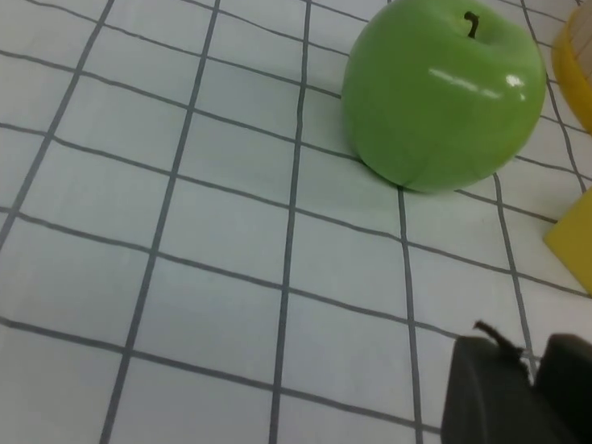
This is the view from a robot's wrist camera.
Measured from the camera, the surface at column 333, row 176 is 0.304 m away.
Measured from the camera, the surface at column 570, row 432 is 0.104 m away.
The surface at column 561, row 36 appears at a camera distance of 0.447 m.
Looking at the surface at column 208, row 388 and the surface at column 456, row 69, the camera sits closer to the surface at column 208, row 388.
